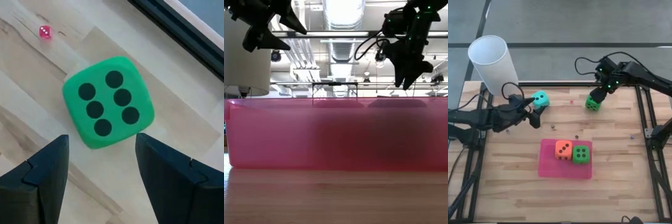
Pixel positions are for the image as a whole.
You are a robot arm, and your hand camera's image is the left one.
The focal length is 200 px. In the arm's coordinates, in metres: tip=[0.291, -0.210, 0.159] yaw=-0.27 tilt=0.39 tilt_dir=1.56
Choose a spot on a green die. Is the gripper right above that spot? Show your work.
Green die: pixel (107, 102)
Going straight down, the gripper lands at: (107, 132)
Gap right in the picture: about 0.000 m
Gap up in the picture: about 0.028 m
Picture right, in the arm's axes = (cos(yaw), sin(yaw)) = (cos(-0.27), sin(-0.27)) = (0.964, -0.267)
Picture up, in the arm's axes = (-sin(yaw), cos(yaw)) = (0.267, 0.964)
Move = gap right * picture right + gap up * picture up = 0.000 * (0.964, -0.267) + 0.028 * (0.267, 0.964) = (0.007, 0.027) m
Goal = tip + move = (0.291, -0.210) + (0.007, 0.027) = (0.298, -0.183) m
Distance to move = sqrt(0.007^2 + 0.027^2) = 0.028 m
Lined up (within 0.02 m)? 0.028 >= 0.02, so no
